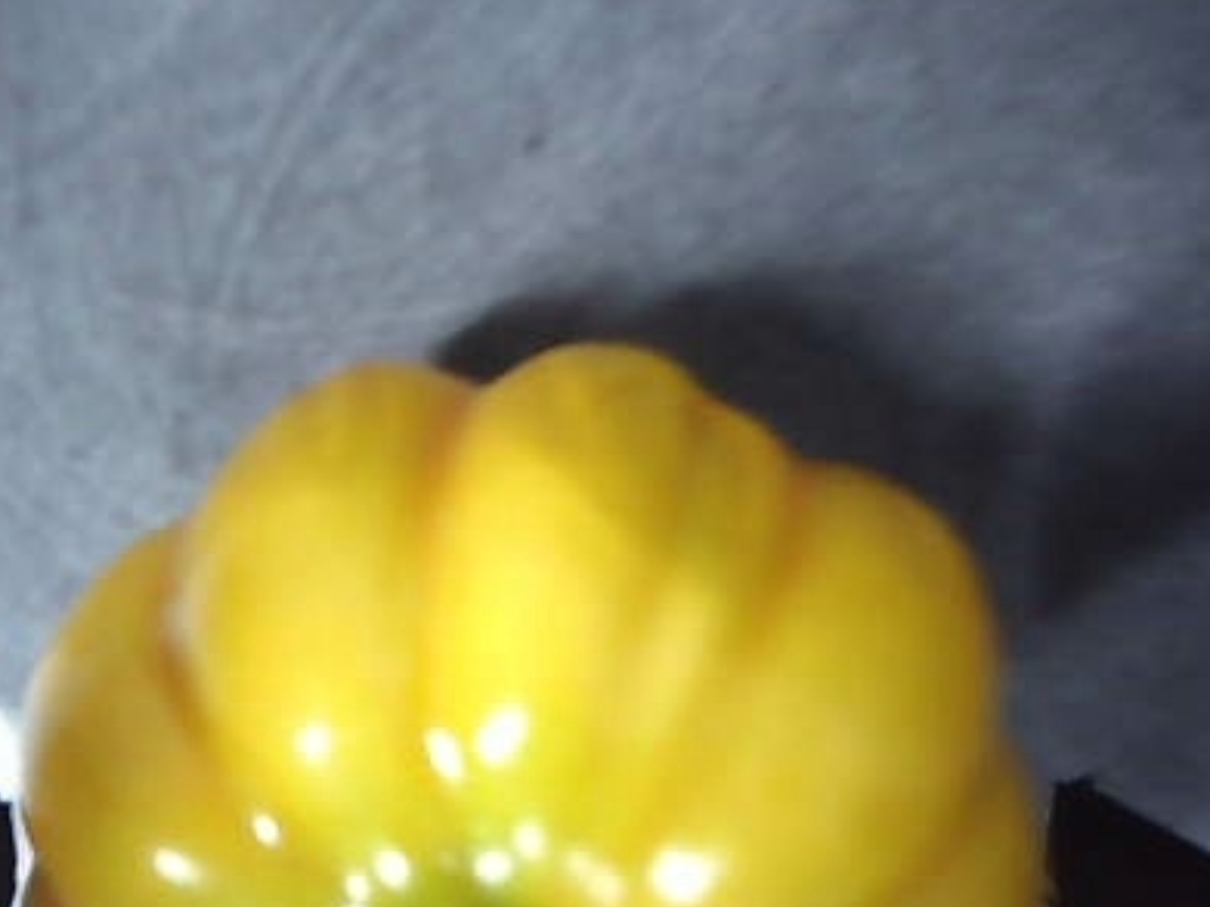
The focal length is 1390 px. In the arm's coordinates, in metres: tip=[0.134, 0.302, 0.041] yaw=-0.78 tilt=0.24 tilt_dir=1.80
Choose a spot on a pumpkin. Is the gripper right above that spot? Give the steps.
Pumpkin: at (518, 781)
Where the gripper would land: (540, 835)
Error right in the image ≈ 0.004 m
Error up in the image ≈ 0.020 m
Image right, in the arm's axes = (cos(yaw), sin(yaw)) = (cos(-0.78), sin(-0.78)) = (0.711, -0.703)
Image up, in the arm's axes = (-sin(yaw), cos(yaw)) = (0.703, 0.711)
Move = error right * image right + error up * image up = 0.004 * (0.711, -0.703) + 0.020 * (0.703, 0.711) = (0.017, 0.011) m
New position = tip + move = (0.134, 0.302) + (0.017, 0.011) = (0.151, 0.313) m
Distance to move = sqrt(0.017^2 + 0.011^2) = 0.02025 m
Lined up (within 0.02 m)? 0.02025 >= 0.02, so no
